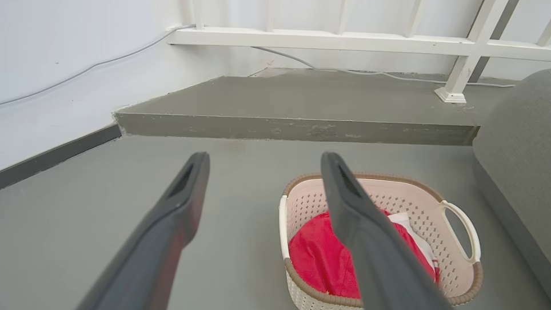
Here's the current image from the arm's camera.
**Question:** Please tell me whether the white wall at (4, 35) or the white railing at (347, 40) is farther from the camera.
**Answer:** white railing

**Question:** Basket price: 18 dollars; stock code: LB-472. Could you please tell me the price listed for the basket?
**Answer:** 18 dollars.

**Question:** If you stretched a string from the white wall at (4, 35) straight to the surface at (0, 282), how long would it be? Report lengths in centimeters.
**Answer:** 47.5

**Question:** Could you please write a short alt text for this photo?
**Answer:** A gripper reaches toward a pink basket holding red fabric on a grey floor.

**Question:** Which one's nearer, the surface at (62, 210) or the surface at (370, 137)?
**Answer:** surface at (62, 210)

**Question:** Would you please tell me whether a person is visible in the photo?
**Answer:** No, nobody is visible.

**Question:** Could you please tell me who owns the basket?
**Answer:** Sorry, the photo can't show that.

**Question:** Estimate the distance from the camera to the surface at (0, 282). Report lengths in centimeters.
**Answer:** 46.5

